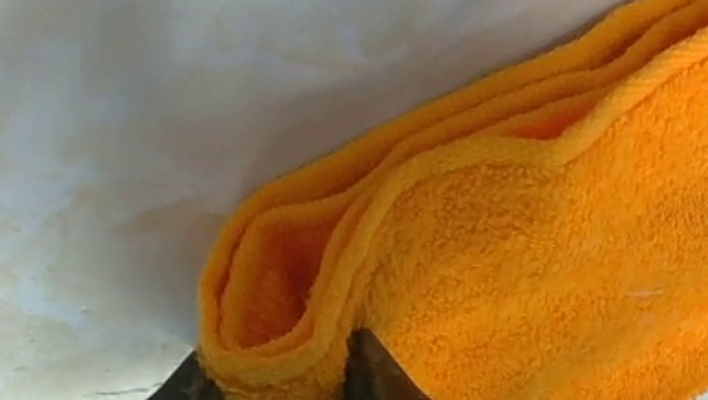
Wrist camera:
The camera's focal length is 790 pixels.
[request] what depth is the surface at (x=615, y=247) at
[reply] roughly 16.4 cm
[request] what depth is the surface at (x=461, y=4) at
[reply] roughly 12.4 cm
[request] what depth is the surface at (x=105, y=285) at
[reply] roughly 12.6 cm
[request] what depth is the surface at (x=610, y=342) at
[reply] roughly 18.6 cm
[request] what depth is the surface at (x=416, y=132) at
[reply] roughly 13.3 cm
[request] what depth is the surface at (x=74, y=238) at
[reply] roughly 11.7 cm
